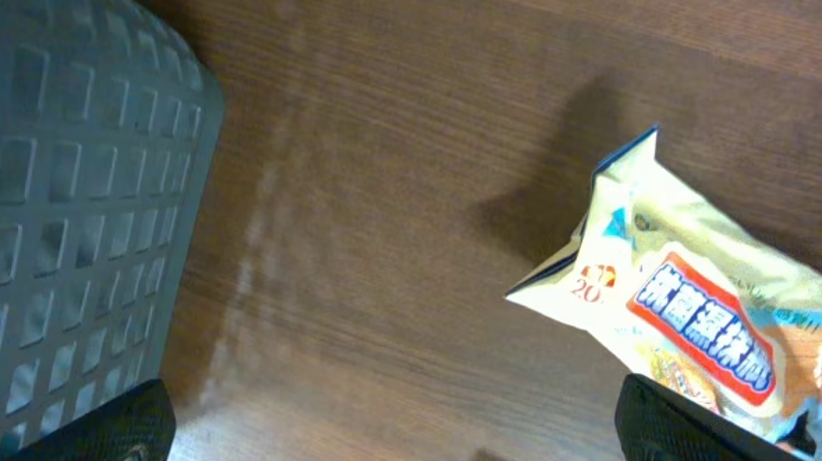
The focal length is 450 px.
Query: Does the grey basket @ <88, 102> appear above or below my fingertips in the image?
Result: Above.
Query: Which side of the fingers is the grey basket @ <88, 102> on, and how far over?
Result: Left 13.9 centimetres.
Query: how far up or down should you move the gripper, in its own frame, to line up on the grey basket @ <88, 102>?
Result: Up 4.0 centimetres.
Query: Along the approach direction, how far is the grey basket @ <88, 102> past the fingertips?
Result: 13.8 centimetres.
